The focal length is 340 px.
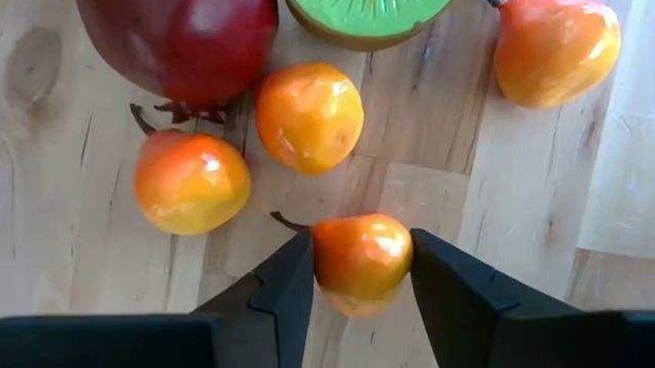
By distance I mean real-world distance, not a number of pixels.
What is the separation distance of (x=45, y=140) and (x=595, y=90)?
193 mm

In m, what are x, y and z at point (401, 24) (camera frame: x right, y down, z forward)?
(0.019, -0.040, 0.083)

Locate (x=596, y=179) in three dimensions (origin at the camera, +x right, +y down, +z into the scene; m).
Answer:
(0.098, -0.001, 0.118)

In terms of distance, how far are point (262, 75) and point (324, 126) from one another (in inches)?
1.50

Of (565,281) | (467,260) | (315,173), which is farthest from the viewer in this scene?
(565,281)

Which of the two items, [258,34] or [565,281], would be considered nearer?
[258,34]

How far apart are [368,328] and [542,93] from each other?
9.6cm

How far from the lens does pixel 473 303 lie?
6.4 centimetres

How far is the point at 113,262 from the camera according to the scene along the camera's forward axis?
0.387ft

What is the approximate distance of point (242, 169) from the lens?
100 millimetres

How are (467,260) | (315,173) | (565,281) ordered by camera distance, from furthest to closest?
(565,281), (315,173), (467,260)

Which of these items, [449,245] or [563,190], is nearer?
[449,245]

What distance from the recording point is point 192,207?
9.1 centimetres

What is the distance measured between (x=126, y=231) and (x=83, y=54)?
62 millimetres

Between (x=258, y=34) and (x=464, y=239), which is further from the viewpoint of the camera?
(x=464, y=239)

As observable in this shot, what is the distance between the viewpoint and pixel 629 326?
1.35 inches

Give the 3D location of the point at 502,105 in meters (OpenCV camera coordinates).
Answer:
(0.062, -0.028, 0.116)

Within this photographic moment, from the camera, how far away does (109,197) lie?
0.116 meters

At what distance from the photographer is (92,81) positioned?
11.4 centimetres

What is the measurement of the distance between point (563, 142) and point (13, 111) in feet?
0.626

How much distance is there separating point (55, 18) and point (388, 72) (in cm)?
11.3

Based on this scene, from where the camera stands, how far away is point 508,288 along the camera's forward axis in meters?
0.065

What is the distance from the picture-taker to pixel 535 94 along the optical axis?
0.316 feet
